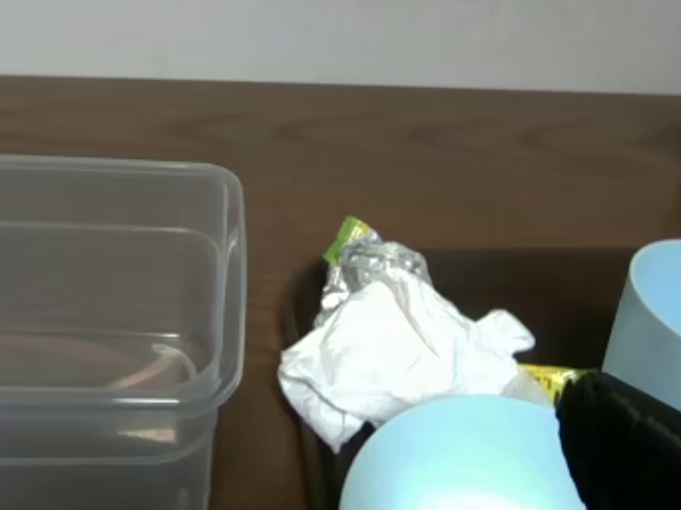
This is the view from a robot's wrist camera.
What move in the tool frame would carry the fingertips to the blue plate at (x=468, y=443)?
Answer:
7.9 centimeters right, then 12.2 centimeters down, then 10.4 centimeters forward.
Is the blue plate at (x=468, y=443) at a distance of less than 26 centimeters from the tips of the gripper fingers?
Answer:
Yes.
